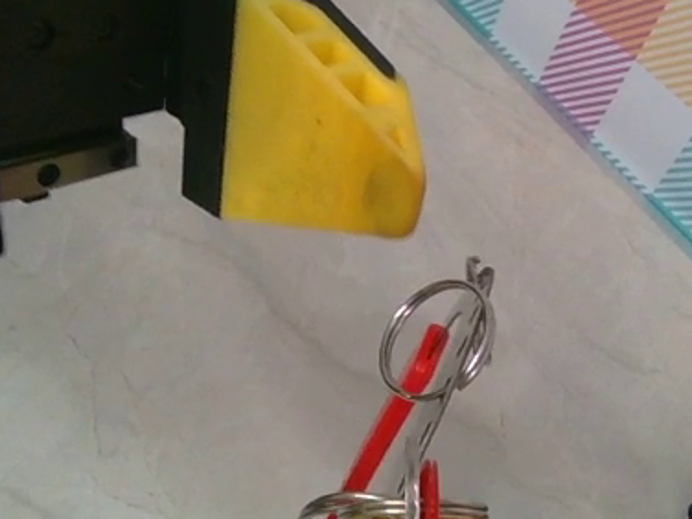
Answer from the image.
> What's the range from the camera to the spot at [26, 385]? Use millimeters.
The camera is 433 mm from the spot at [26, 385].
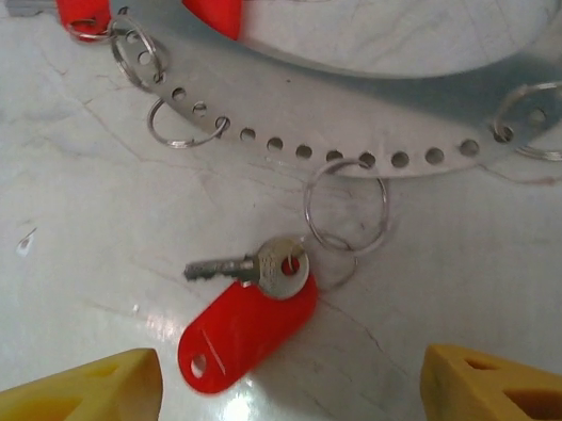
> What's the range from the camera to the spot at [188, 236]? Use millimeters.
The camera is 126 mm from the spot at [188, 236].
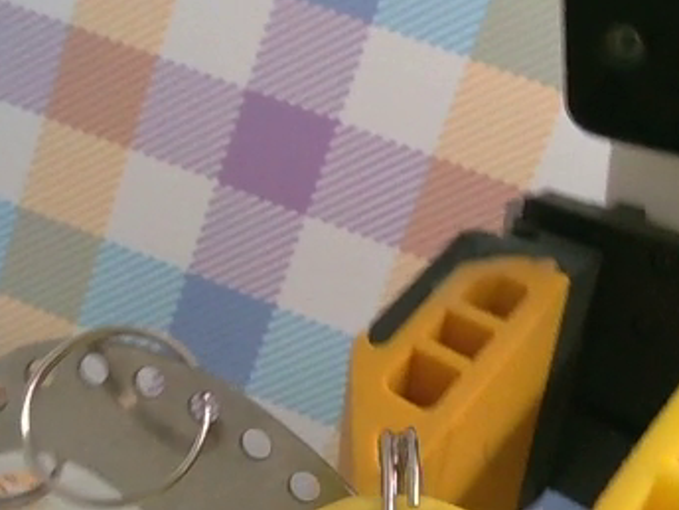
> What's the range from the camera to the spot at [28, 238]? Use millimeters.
The camera is 751 mm from the spot at [28, 238].
